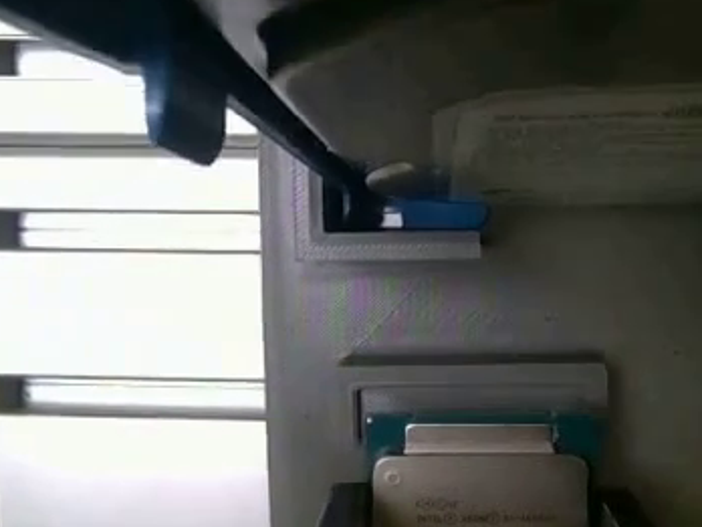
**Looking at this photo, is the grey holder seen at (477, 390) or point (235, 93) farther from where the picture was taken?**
The grey holder seen at (477, 390).

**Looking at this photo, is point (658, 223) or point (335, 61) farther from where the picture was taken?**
Point (658, 223).

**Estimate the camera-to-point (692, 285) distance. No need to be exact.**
About 17 cm.

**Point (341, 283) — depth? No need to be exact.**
About 18 cm.

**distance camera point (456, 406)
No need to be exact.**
About 17 cm.

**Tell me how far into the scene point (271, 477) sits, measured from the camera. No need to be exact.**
About 18 cm.

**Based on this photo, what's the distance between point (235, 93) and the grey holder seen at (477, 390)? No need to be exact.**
About 12 cm.

